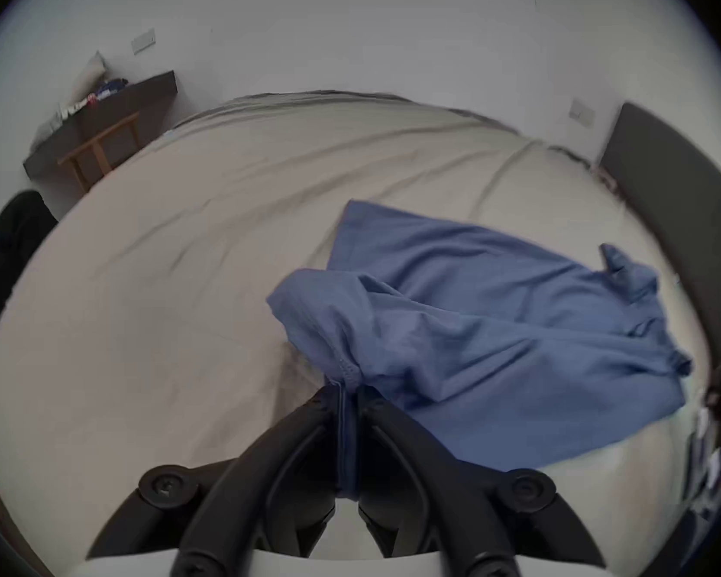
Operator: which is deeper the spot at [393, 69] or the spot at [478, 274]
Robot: Probably the spot at [393, 69].
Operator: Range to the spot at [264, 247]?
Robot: 243 mm.
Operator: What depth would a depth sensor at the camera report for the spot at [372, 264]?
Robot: It's 233 mm away.
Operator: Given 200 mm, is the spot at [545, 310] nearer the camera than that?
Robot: no
